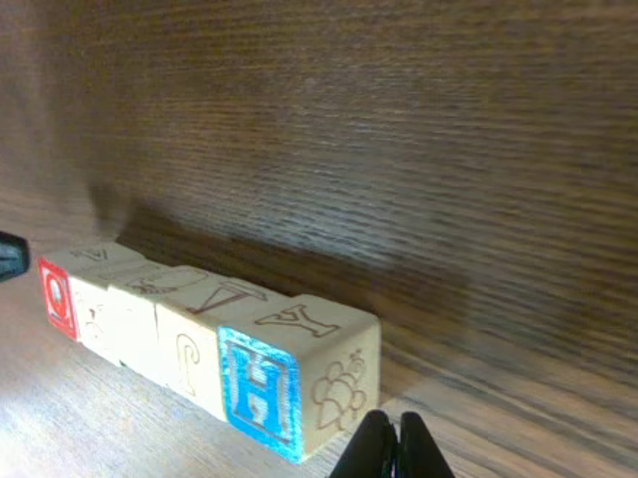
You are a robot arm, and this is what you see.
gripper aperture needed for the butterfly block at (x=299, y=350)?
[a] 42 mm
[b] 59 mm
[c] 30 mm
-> [a]
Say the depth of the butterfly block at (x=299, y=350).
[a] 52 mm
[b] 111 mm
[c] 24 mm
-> [b]
